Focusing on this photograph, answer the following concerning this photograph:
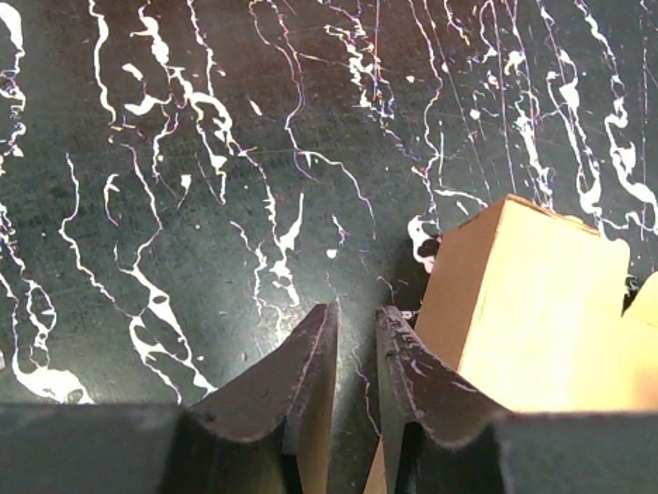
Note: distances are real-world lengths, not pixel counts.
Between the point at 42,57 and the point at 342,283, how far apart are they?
0.20m

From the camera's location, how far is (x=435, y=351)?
0.27 meters

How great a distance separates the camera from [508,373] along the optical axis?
235mm

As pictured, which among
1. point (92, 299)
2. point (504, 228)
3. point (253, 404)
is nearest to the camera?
point (253, 404)

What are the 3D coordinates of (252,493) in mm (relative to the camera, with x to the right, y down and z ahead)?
(-7, 23, 52)

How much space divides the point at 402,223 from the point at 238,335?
0.384 feet

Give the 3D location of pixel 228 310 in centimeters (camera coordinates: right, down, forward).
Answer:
(-5.4, 3.4, 30.1)

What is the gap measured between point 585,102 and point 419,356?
0.34 meters

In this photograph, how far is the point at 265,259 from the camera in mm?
309

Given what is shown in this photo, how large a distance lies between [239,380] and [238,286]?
0.21 meters

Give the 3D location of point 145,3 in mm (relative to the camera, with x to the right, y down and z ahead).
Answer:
(-104, -138, 316)

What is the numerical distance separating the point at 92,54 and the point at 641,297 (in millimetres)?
372

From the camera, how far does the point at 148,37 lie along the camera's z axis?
1.027 ft

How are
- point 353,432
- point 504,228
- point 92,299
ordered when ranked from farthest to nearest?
point 353,432, point 92,299, point 504,228

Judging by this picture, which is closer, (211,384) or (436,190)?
(211,384)

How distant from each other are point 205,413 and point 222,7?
0.30 meters

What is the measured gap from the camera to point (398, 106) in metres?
0.34

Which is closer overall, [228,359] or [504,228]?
[504,228]

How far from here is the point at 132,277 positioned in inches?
11.50

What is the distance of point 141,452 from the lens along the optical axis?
0.109ft

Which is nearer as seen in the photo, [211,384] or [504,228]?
[504,228]

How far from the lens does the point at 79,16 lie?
306 millimetres

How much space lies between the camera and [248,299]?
304mm
